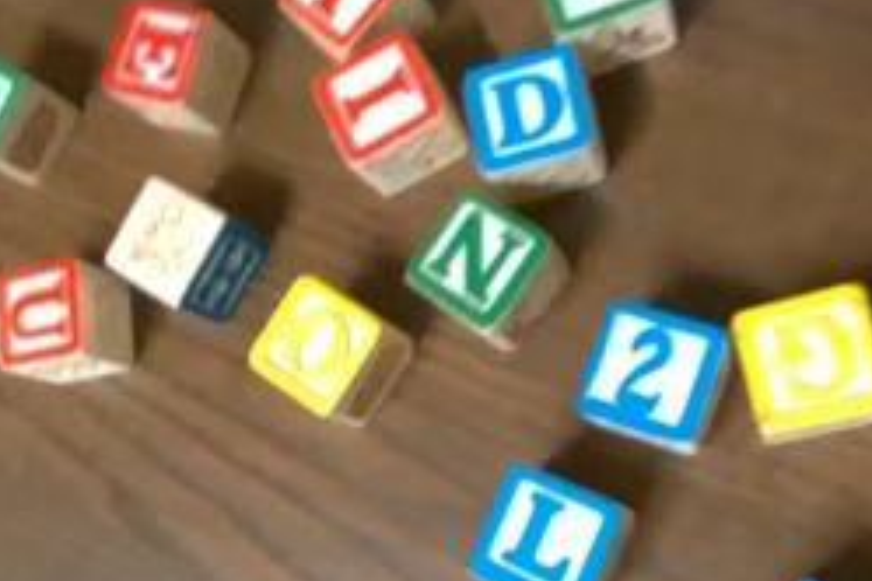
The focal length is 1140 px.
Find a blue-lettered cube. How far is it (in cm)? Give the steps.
Position in the image: (558, 530)
Opposite edges: (492, 517), (610, 569)
Span in pixels = √((610 − 492)² + (569 − 517)²) = 129 px
True span ≈ 3.1 cm
Distance = focal length × true span / span in pixels = 1140 × 3.1 / 129 = 27.4 cm
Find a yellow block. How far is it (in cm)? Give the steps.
Position in the image: (814, 351)
Opposite edges: (798, 299), (832, 428)
Span in pixels = √((832 − 798)² + (428 − 299)²) = 133 px
True span ≈ 3.1 cm
Distance = focal length × true span / span in pixels = 1140 × 3.1 / 133 = 26.6 cm
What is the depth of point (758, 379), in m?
0.27
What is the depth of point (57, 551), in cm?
36.2
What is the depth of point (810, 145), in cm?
30.2
